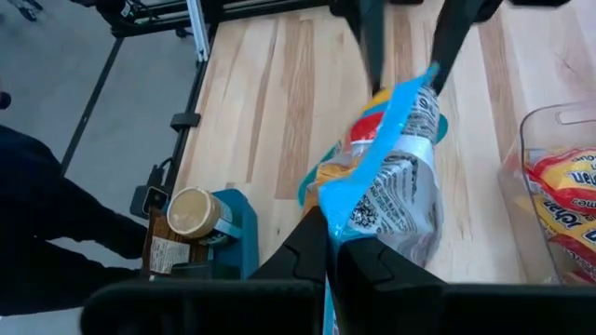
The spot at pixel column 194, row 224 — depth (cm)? approximately 34.7 cm
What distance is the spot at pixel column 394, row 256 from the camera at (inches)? approximately 2.7 in
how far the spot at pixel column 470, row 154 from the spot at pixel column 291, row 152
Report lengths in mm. approximately 259 mm
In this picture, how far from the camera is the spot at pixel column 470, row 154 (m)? approximately 0.412 m
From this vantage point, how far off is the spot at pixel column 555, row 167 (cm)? approximately 30.6 cm
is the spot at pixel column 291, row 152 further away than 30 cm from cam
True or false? true
